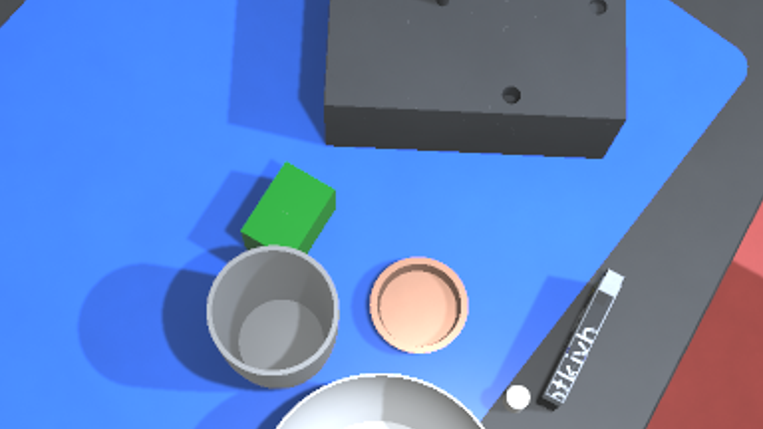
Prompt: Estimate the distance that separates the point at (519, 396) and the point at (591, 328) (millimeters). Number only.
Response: 62

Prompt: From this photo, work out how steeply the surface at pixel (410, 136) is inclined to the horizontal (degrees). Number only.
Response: 90

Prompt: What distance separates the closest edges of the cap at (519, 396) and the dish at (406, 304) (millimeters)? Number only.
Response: 46

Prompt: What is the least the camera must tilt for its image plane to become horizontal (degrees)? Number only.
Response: 16

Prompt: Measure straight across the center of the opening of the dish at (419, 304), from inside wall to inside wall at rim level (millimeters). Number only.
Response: 54

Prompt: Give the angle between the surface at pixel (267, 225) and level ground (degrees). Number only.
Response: 0

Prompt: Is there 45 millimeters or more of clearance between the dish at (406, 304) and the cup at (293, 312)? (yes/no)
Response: No.

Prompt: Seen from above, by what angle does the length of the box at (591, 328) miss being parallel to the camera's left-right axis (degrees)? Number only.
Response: 62

